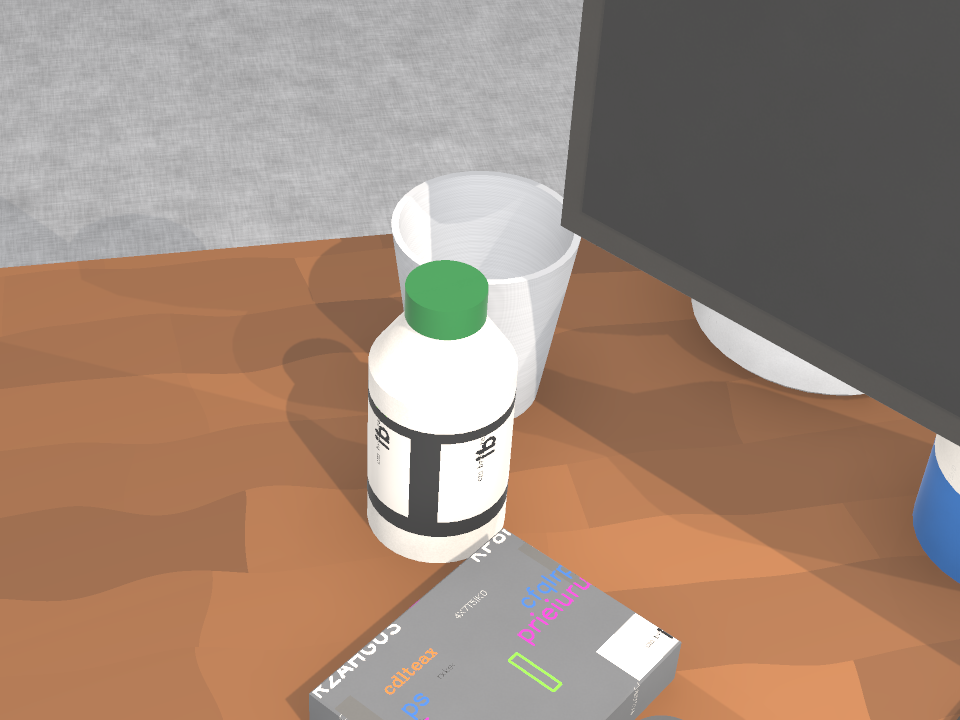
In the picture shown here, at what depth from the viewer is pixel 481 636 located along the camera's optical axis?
597 mm

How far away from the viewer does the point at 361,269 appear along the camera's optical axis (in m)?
0.791

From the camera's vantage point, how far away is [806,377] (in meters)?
0.730

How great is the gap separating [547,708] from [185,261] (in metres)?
0.316

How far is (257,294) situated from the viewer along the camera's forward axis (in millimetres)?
773

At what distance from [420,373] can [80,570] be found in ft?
0.518

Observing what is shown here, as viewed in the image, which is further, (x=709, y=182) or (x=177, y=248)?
(x=177, y=248)

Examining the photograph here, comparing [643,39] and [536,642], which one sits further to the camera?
[536,642]

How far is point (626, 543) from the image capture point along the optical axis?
66.6cm

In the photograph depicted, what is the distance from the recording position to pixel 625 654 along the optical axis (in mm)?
594

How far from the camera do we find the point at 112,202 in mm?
2076

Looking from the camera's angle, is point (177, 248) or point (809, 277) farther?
point (177, 248)

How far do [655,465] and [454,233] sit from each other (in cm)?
13.1

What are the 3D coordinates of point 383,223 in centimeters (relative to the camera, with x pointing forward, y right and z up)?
(207.1, -12.0, 17.0)

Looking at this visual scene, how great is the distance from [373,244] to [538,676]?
11.27 inches

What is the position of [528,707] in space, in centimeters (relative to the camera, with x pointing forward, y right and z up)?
(57.4, 1.7, -12.0)

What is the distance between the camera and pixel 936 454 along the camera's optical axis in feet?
2.145
